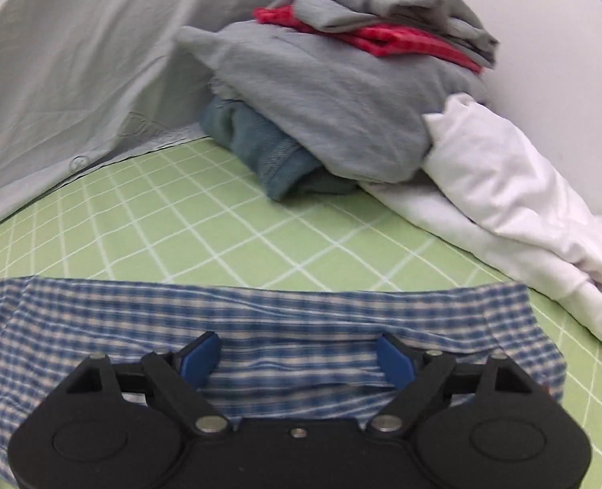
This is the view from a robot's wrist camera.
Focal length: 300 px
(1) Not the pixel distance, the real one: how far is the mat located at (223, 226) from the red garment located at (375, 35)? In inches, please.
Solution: Around 8 in, point to point.
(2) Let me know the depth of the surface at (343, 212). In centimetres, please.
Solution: Somewhere near 26 cm.
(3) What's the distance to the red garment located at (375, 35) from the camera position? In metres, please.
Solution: Approximately 0.18 m.
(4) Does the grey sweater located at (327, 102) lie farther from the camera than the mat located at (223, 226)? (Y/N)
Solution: N
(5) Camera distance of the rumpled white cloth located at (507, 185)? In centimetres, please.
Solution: It's about 19 cm away.
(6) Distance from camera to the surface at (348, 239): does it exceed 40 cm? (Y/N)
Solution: N
